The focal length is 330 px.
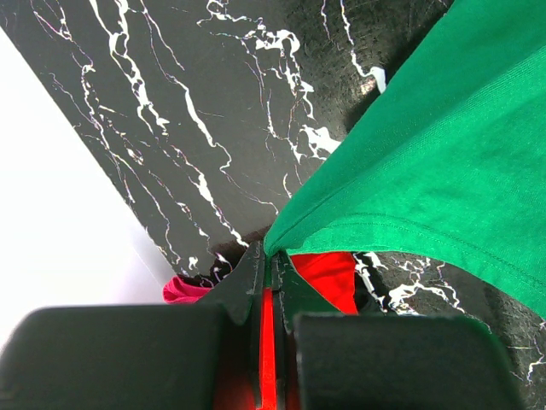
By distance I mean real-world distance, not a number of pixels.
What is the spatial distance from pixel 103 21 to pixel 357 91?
211 mm

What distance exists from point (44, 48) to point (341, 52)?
0.27 metres

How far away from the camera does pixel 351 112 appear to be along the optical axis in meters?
0.22

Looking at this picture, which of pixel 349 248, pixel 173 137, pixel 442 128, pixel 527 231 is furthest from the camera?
pixel 173 137

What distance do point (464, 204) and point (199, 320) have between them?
21.9 centimetres

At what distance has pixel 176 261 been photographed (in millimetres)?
382

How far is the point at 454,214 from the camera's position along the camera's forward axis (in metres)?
0.21

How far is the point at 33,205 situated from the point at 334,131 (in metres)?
0.32

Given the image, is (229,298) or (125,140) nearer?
(229,298)

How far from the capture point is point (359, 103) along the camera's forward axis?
22.0 centimetres

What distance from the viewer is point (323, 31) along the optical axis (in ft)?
0.68

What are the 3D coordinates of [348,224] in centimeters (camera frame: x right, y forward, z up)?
(5.2, 23.5, -1.1)

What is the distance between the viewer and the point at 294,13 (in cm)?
20.8

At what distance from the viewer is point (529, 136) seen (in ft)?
0.59

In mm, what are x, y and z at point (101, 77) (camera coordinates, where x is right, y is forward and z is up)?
(-153, 292, 116)

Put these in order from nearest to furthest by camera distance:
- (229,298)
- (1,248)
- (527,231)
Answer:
(229,298) → (527,231) → (1,248)

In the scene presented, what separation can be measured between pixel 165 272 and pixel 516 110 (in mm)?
378

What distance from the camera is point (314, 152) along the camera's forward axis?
0.25 m

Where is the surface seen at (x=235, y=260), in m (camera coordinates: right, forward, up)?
(-0.039, 0.341, -0.053)

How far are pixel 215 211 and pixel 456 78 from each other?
223 mm

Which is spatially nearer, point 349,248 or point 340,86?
point 340,86

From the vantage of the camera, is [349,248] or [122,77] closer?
[349,248]

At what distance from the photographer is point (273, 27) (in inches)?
8.54
